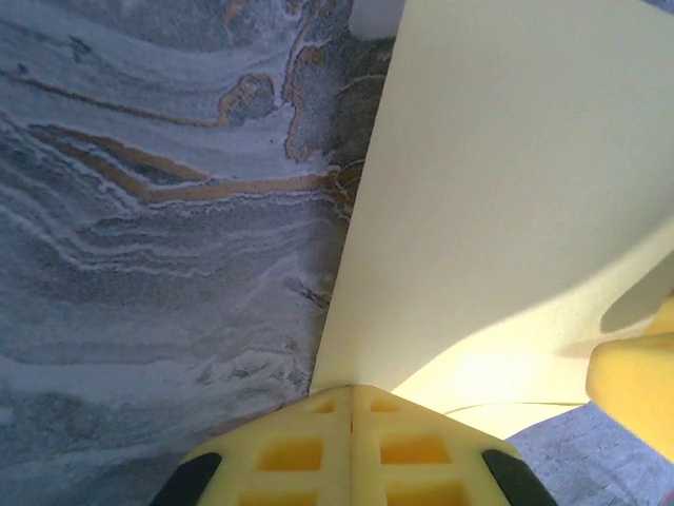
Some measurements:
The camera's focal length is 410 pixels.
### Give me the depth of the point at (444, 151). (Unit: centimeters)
Around 8.5 centimeters.

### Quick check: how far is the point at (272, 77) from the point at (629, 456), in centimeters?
Around 28.1 centimeters.

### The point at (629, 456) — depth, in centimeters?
Around 23.2 centimeters.

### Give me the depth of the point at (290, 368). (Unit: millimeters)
Around 82 millimeters.

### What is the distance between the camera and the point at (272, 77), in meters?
Around 0.065 meters.

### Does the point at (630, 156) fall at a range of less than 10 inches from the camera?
Yes.

